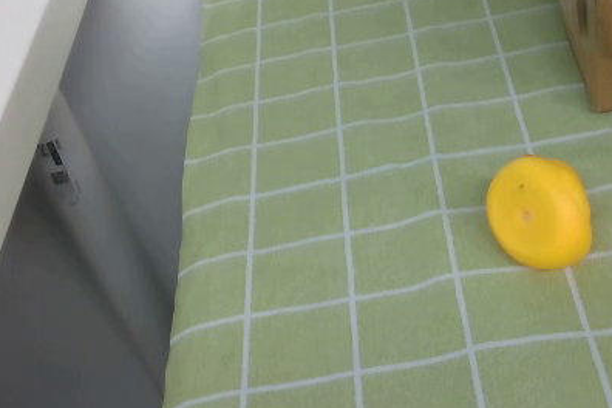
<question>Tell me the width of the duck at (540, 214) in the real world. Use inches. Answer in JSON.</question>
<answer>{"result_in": 1.9}</answer>
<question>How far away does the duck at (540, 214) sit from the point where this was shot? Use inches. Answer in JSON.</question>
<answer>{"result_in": 16.1}</answer>
